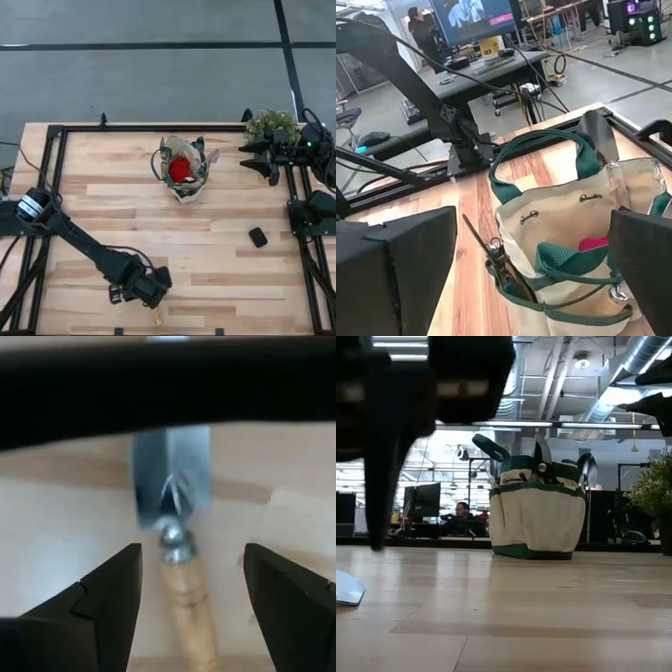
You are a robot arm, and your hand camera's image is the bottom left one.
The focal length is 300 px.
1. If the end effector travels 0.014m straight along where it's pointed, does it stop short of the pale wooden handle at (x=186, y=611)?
yes
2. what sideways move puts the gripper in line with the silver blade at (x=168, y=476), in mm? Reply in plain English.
I need to move sideways to line up with the silver blade at (x=168, y=476), and the move is 10mm to the left.
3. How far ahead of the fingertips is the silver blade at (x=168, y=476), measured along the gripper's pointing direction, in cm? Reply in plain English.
The fingertips would draw even with the silver blade at (x=168, y=476) after a forward move of 2.1cm.
